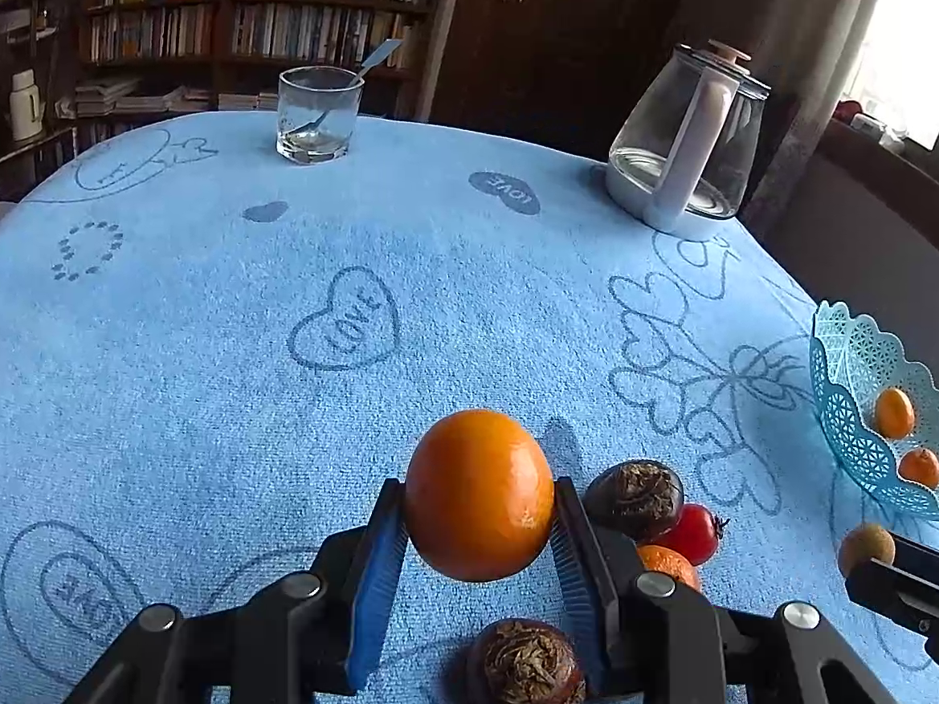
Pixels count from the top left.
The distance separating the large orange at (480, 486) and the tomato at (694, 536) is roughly 134 mm.
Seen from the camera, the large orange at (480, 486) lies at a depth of 101 mm.
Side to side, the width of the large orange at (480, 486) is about 33 mm.
